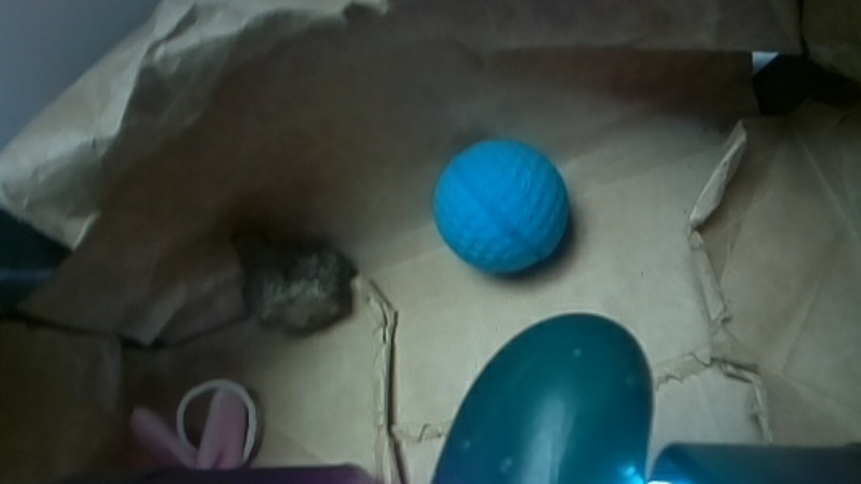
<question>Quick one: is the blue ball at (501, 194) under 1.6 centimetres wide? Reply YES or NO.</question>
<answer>NO</answer>
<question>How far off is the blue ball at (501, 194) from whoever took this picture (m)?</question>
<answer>Around 0.150 metres</answer>
